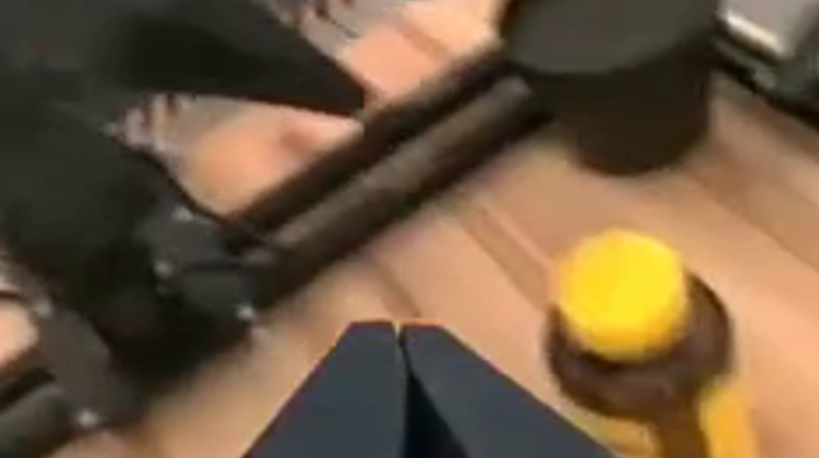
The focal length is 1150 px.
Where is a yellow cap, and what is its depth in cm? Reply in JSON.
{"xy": [624, 274], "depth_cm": 42.1}
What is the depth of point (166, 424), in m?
0.641
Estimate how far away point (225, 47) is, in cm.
29.8
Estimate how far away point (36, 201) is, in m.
0.571
